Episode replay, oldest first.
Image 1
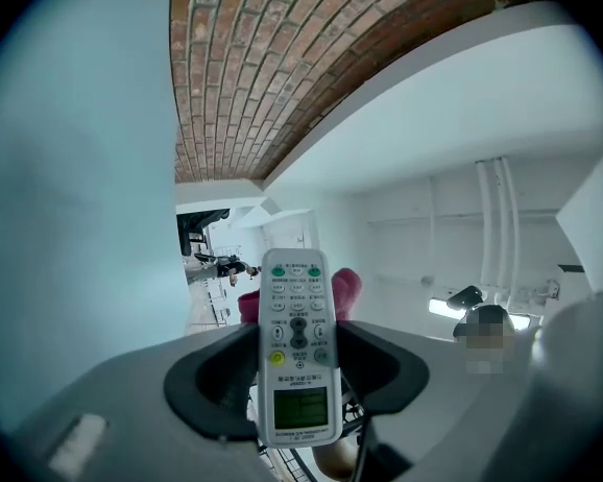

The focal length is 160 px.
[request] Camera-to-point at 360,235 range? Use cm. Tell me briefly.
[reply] Around 247 cm.
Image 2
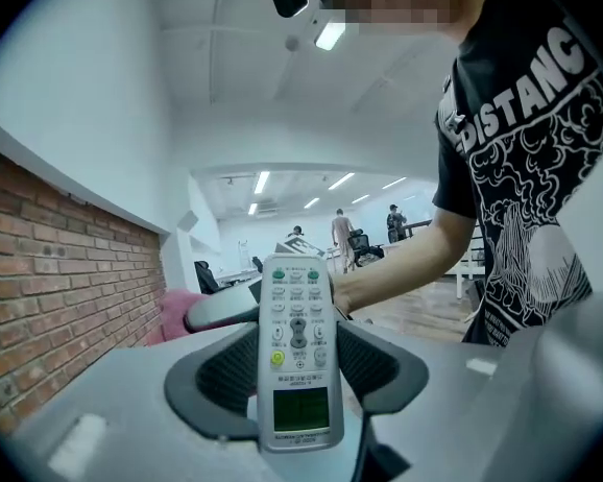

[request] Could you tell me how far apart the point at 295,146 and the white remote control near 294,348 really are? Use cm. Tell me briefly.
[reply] Close to 233 cm.
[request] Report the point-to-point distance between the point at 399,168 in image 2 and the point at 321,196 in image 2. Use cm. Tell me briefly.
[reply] About 254 cm.
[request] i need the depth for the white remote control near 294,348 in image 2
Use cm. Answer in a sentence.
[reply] The camera is 8 cm from the white remote control near 294,348 in image 2.
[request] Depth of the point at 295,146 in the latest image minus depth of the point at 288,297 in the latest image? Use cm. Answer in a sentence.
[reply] That's about 189 cm.
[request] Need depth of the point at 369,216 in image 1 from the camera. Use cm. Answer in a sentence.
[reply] The point at 369,216 in image 1 sits about 250 cm away.
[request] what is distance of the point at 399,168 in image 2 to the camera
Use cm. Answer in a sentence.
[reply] Its depth is about 265 cm.
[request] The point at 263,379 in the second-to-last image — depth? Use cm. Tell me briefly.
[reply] 7 cm or so.
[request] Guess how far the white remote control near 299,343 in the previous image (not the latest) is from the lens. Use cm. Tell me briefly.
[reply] Maybe 8 cm.
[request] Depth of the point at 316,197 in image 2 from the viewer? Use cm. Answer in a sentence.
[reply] That's 488 cm.
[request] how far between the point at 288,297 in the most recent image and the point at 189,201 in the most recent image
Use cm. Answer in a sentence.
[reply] I'd say 172 cm.
